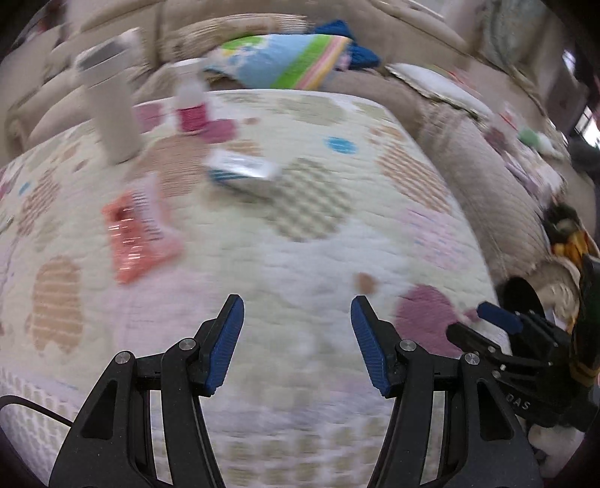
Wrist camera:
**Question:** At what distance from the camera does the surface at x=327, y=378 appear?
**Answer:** 5.9 inches

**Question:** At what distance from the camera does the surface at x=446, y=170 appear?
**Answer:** 32.8 inches

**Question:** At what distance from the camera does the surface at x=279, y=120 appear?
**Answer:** 12.3 inches

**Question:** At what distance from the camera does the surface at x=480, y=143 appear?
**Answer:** 27.5 inches

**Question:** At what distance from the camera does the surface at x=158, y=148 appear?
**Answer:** 10.0 inches

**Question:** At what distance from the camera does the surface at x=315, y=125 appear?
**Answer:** 12.6 inches

